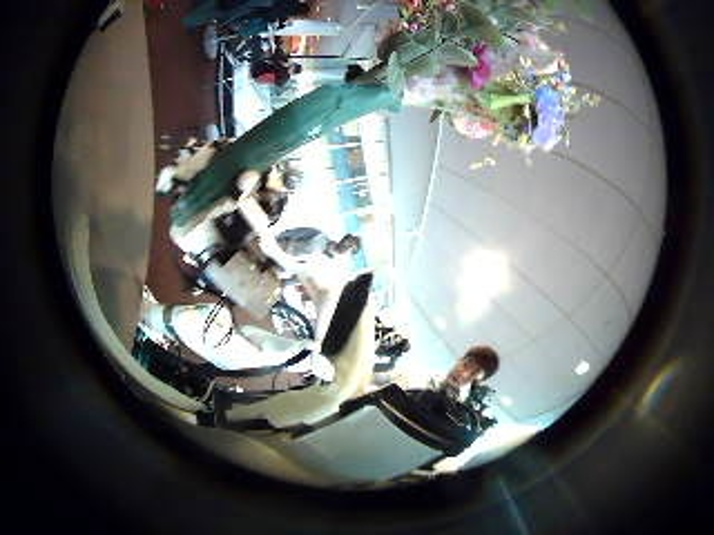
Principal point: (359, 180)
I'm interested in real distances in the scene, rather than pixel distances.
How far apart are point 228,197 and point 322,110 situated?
0.335ft

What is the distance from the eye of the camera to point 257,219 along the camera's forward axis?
0.13m

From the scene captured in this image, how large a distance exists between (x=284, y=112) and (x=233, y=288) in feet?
0.48

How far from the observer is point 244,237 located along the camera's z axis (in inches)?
4.87

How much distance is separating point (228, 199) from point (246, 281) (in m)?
0.07

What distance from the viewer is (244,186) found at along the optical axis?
4.58 inches

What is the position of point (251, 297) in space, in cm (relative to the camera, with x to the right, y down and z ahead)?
(-9.0, 9.7, 10.5)

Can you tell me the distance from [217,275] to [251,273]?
29mm

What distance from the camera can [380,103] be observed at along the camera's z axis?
11.7 cm

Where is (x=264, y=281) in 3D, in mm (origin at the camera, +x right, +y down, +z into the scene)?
(-84, 90, 123)

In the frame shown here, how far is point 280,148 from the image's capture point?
0.12 metres

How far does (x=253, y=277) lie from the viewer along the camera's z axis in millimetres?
116

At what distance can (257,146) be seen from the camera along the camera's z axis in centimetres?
11.6

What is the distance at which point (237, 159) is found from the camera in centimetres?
11.5

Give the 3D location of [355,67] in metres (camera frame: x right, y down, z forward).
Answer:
(-0.003, -0.094, 0.124)

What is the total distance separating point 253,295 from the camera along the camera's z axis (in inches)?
4.21

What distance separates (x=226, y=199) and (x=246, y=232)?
0.110ft
